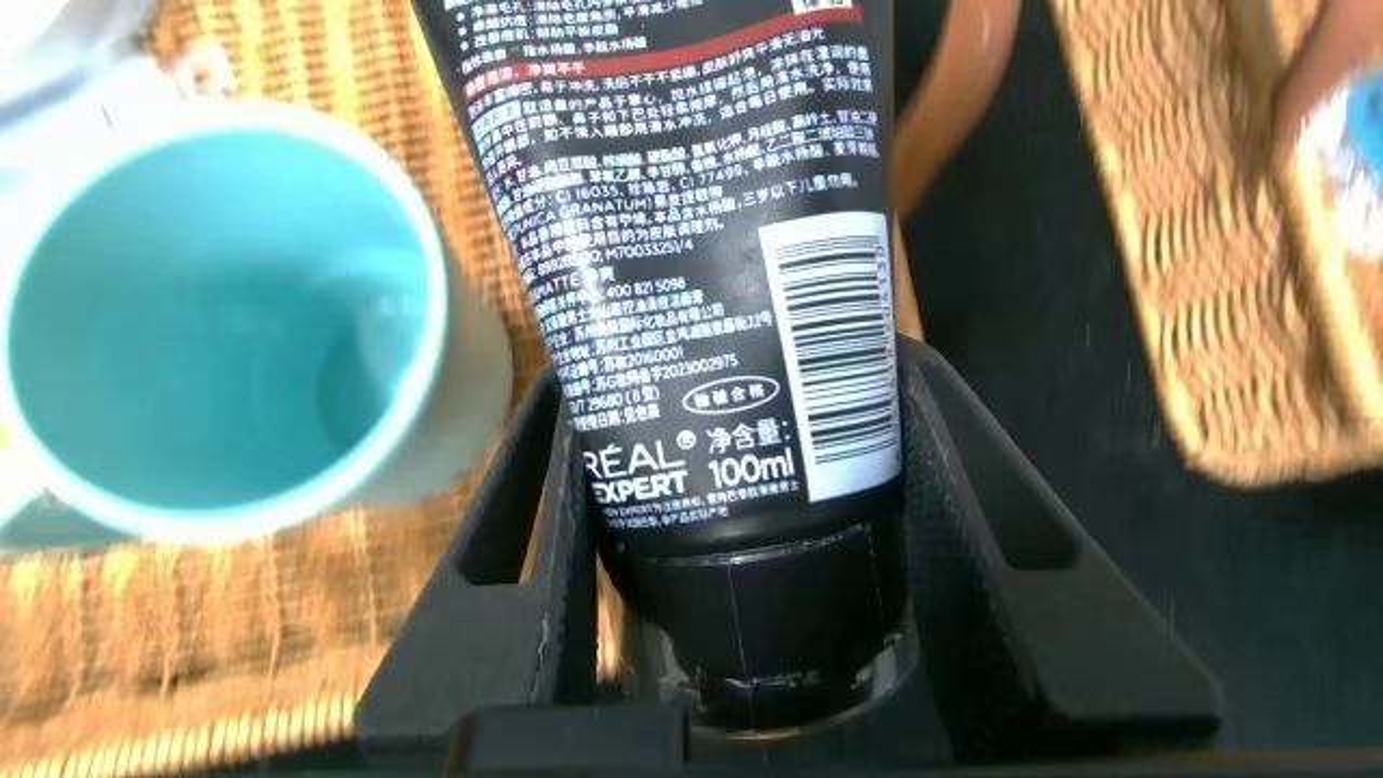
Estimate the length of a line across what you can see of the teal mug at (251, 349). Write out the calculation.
Real span ~ 8.2 cm
Edge pixels: (241, 103), (259, 535)
Span in pixels = sqrt((259 - 241)**2 + (535 - 103)**2) = 432 px
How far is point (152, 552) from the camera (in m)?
0.214
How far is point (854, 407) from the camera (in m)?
0.093
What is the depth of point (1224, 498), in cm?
23.2
